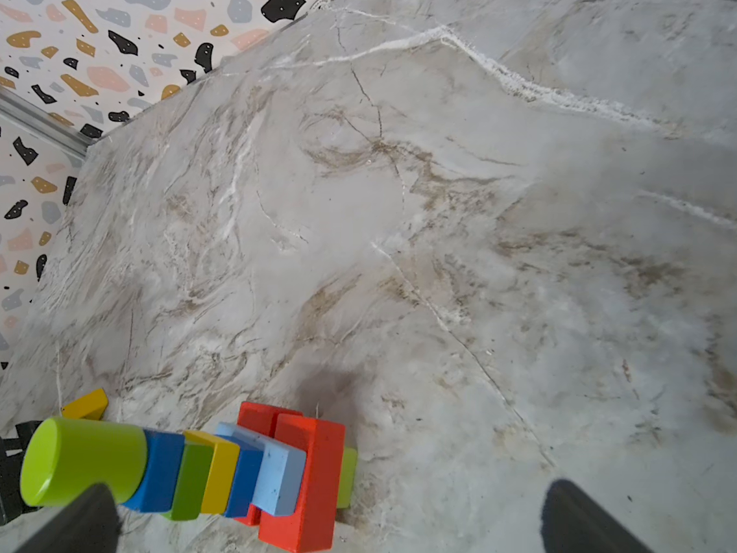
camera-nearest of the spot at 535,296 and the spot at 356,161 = The spot at 535,296.
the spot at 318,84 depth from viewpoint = 418 millimeters.
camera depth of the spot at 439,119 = 319 millimeters.
